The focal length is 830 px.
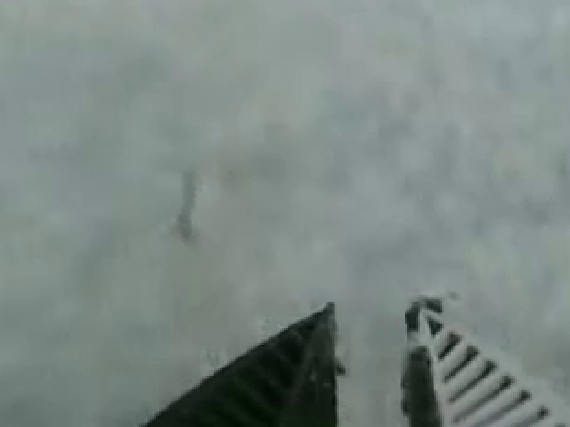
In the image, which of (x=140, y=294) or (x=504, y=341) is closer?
(x=504, y=341)

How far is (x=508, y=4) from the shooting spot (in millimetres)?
359

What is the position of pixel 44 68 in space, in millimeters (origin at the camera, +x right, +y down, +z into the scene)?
(-113, -69, 409)

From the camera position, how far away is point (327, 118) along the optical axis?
328 mm

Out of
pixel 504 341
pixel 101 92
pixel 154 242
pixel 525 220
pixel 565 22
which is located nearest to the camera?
pixel 504 341

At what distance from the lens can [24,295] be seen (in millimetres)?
294

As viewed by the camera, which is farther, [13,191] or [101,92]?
[101,92]

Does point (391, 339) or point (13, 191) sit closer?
point (391, 339)

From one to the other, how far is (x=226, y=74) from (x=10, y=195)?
0.102 meters

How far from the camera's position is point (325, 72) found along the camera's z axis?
0.352 metres

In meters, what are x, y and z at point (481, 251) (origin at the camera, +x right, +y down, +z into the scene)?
(0.062, 0.012, 0.257)

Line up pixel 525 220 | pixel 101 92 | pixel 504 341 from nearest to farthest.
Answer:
pixel 504 341 → pixel 525 220 → pixel 101 92

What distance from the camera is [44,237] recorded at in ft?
1.034

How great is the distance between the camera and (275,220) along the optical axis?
29.1cm

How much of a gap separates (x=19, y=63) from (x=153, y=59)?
7.3cm

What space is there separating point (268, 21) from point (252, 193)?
0.123 m

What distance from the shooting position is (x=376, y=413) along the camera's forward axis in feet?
0.737

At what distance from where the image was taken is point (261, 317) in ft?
0.854

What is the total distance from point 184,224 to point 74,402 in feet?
0.245

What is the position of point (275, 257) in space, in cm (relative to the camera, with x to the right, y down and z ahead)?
(-0.3, 1.5, 27.8)

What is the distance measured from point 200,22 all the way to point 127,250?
152mm

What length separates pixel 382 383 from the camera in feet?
0.758

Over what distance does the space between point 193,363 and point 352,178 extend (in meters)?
0.089
